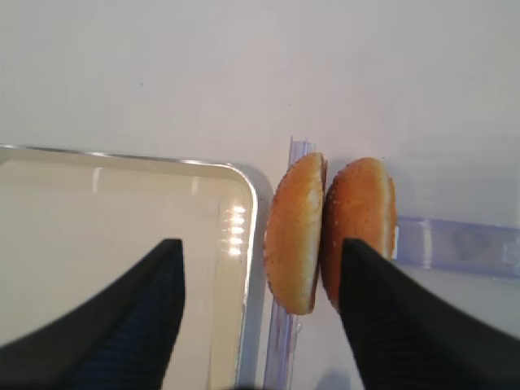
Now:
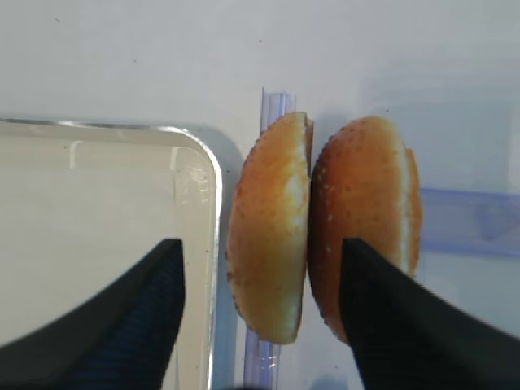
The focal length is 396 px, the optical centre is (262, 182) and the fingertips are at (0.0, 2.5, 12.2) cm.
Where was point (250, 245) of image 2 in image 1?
[283, 233]
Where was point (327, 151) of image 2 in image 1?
[336, 180]
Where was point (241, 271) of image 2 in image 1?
[275, 253]
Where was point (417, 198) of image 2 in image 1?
[394, 208]
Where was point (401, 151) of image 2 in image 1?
[385, 178]
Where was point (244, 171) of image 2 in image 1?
[278, 189]
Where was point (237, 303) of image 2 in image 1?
[269, 280]
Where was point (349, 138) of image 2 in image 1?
[351, 170]
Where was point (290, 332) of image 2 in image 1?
[308, 298]
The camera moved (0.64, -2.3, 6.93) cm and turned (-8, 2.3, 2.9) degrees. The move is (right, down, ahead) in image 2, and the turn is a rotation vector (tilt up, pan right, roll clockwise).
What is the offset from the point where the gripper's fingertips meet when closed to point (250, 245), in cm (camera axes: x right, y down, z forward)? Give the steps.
Match in image 1: (283, 233)
Lens distortion: small
With the camera's turn undone = (283, 233) rotated by (8, -2.3, -2.9) degrees = (268, 177)
Parallax in y = 177 − 245 = -68 px
Pixels from centre = 177 − 182 = -5 px
Depth = (focal length × move down − pixels from centre × move ahead) ÷ parallax = (396 × (-2.3) − (-5) × 6.93) ÷ (-68) = (-910.8 − (-34.65)) ÷ (-68) = -876.15 ÷ (-68) = 12.9 cm
Right of the camera = (x − centre x) × depth ÷ focal length = (250 − 262) × 12.9 ÷ 396 = -0.4 cm
Down from the camera = (y − centre y) × depth ÷ focal length = (245 − 182) × 12.9 ÷ 396 = 2.1 cm
From the fingertips = (right, down, depth) − fingertips = (-0.4, 2.1, 12.9) − (0.0, 2.5, 12.2) = (-0.4, -0.4, 0.7) cm
Between the fingers? maybe
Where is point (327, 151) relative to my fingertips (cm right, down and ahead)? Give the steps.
Match in image 1: (336, 180)
Lens distortion: small
With the camera's turn undone = (336, 180) rotated by (8, -2.3, -2.9) degrees = (319, 121)
Parallax in y = 121 − 151 = -30 px
Pixels from centre = 121 − 182 = -61 px
Depth = (focal length × move down − pixels from centre × move ahead) ÷ parallax = (396 × (-2.3) − (-61) × 6.93) ÷ (-30) = (-910.8 − (-422.73)) ÷ (-30) = -488.07 ÷ (-30) = 16.3 cm
Right of the camera = (x − centre x) × depth ÷ focal length = (327 − 262) × 16.3 ÷ 396 = 2.7 cm
Down from the camera = (y − centre y) × depth ÷ focal length = (151 − 182) × 16.3 ÷ 396 = -1.3 cm
From the fingertips = (right, down, depth) − fingertips = (2.7, -1.3, 16.3) − (0.0, 2.5, 12.2) = (2.7, -3.8, 4.1) cm
Between the fingers? no
